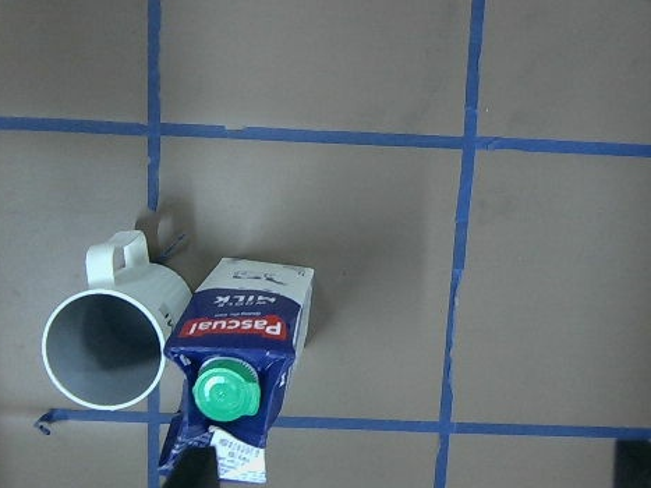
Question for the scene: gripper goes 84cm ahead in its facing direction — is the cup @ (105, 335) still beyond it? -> Nope
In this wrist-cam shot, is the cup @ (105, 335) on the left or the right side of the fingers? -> Left
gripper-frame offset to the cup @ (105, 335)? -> 21.5cm to the left, 6.8cm down and 33.9cm forward
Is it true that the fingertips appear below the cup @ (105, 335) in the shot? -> Yep
